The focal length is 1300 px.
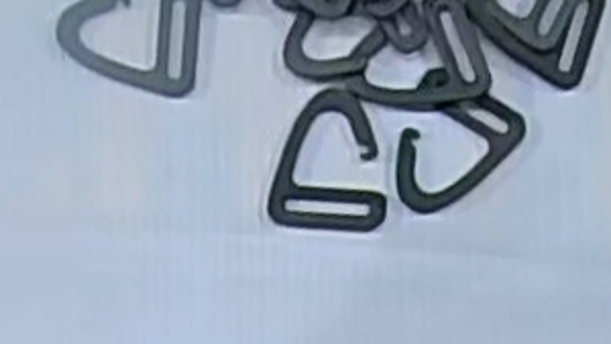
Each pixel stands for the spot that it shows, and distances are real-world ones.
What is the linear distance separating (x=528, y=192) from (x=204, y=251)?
0.10 meters

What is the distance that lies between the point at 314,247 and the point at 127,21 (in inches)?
3.64

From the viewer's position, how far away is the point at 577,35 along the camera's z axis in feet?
1.35

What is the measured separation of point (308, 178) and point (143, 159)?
52mm

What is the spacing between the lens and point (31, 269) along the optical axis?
15.90 inches

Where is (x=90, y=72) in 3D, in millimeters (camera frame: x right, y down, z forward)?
(-67, -31, 408)

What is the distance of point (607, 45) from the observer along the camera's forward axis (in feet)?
1.35

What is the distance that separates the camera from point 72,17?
409mm

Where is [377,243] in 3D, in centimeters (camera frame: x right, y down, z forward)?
(2.2, 2.2, 40.2)

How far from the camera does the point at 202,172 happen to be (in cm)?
40.5

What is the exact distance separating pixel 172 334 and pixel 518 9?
0.492 ft

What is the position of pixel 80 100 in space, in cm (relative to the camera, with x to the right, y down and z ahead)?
(-7.1, -2.2, 40.9)

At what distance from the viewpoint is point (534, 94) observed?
1.349ft

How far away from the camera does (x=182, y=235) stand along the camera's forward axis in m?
0.40

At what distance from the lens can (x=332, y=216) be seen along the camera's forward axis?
403mm

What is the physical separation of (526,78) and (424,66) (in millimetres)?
33

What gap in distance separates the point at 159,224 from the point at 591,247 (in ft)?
0.44

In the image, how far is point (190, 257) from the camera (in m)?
0.40
